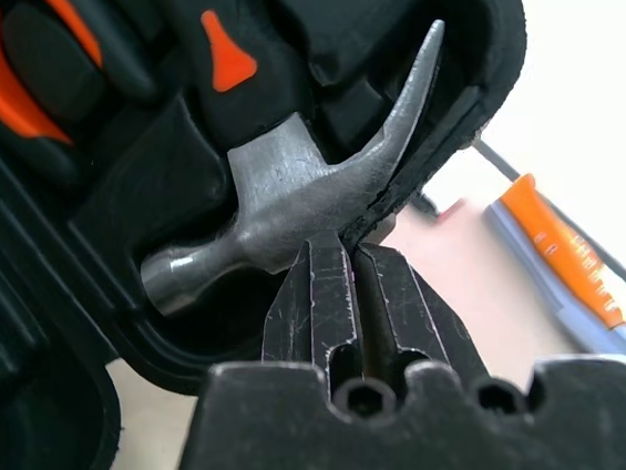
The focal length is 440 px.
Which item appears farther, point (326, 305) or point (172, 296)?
point (172, 296)

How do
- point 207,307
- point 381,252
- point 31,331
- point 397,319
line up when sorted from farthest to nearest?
point 207,307
point 31,331
point 381,252
point 397,319

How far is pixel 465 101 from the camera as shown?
0.11 m

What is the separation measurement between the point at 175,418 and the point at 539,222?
1.311 feet

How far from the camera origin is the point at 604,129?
65.8cm

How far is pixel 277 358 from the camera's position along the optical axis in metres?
0.07

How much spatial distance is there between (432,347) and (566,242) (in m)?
0.41

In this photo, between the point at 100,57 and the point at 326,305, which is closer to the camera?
the point at 326,305

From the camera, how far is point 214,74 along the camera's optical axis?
0.429ft

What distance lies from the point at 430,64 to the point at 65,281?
132mm

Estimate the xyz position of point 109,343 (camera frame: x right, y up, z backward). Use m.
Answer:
(-0.068, -0.036, -0.146)

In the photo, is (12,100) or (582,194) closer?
(12,100)

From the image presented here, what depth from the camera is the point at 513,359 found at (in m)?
0.31

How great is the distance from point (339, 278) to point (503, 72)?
6.5cm

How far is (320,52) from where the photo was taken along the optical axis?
0.12 metres

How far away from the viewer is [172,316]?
0.505 feet

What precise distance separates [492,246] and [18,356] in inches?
16.13

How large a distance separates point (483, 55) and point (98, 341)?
14.1 centimetres

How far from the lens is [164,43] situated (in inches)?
5.45

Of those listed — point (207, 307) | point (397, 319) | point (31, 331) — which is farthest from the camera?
point (207, 307)

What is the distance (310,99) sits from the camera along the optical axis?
137 millimetres

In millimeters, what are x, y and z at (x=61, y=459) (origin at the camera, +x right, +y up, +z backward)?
(-69, -62, -120)

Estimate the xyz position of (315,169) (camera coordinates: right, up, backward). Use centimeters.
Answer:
(0.1, 1.9, -12.9)
